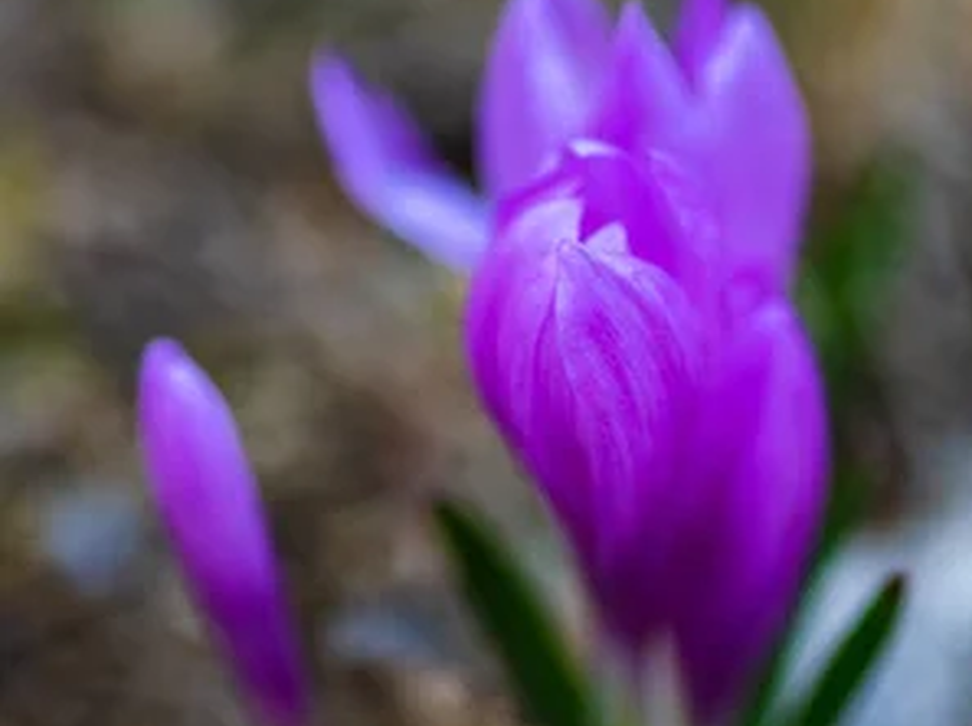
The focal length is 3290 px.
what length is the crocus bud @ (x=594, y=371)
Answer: About 31 millimeters
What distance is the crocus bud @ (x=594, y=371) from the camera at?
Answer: About 204 millimeters
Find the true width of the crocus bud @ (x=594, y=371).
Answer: About 14 millimeters
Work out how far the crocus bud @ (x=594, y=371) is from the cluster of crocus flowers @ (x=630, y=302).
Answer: About 5 millimeters
